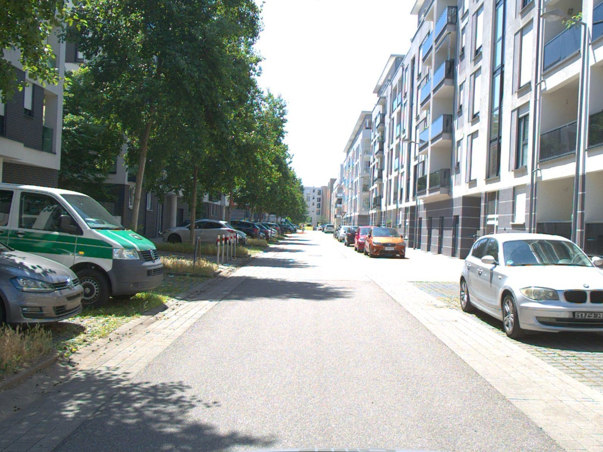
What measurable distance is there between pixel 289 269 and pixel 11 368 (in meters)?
15.3

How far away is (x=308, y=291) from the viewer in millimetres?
13845

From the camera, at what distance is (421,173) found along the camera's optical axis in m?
42.3

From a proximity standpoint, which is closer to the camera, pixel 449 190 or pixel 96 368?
pixel 96 368

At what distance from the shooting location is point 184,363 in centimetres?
673

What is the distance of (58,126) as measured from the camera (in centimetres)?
2496

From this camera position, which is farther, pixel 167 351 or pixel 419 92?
pixel 419 92

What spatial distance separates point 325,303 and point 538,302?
4.64 m

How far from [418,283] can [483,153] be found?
12339mm

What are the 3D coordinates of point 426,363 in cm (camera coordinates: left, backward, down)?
(-140, -680, 147)

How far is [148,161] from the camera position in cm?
1942

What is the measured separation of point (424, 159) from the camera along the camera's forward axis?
41.5 metres

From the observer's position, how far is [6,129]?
65.4ft

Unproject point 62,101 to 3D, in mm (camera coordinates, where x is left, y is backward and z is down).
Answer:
(9785, -25166, -4889)

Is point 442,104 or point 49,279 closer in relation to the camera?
point 49,279

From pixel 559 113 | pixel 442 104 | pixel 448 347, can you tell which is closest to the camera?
pixel 448 347

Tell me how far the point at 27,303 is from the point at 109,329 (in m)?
1.29

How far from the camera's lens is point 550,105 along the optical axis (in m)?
20.3

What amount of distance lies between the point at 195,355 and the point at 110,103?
1264 centimetres

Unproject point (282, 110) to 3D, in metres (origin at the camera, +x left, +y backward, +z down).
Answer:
(1.62, -52.17, -9.46)

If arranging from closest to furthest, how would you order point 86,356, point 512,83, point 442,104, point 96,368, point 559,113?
point 96,368, point 86,356, point 559,113, point 512,83, point 442,104

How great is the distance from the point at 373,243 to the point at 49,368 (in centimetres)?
2391

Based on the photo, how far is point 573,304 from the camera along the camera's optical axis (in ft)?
25.1
